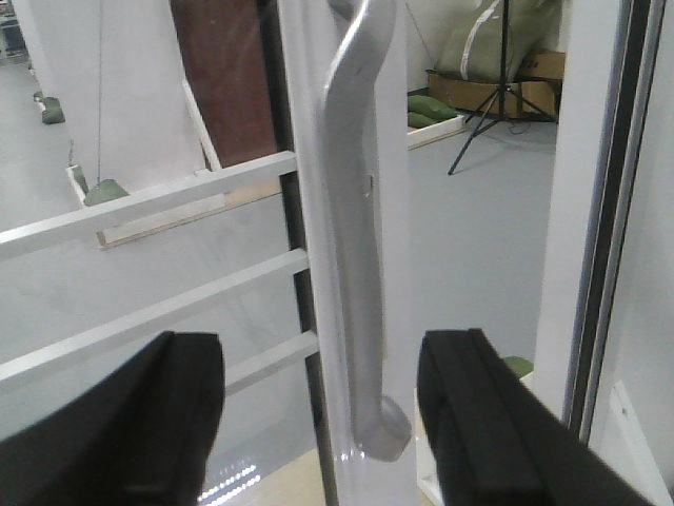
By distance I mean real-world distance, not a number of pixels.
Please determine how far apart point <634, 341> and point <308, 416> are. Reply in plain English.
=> It comes to 46.3 cm.
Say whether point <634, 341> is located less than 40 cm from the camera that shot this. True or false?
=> False.
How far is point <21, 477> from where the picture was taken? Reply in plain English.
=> About 6.5 cm from the camera.
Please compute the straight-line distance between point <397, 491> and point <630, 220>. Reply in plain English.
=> I get 35.5 cm.
